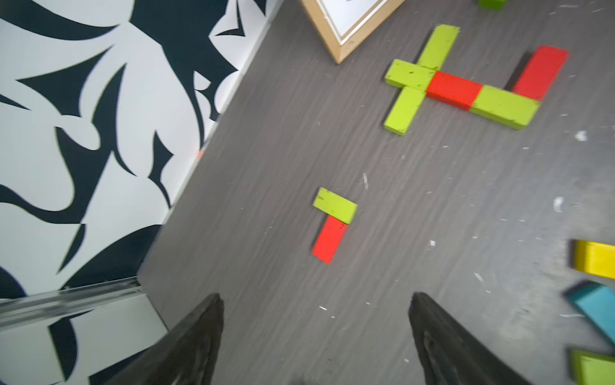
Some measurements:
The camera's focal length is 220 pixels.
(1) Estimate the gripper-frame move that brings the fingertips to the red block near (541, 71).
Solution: 26.4 cm right, 8.7 cm up, 21.3 cm forward
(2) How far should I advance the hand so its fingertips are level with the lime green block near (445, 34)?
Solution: 28.5 cm
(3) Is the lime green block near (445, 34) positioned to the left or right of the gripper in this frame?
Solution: right
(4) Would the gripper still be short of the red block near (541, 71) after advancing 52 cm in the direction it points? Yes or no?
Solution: no
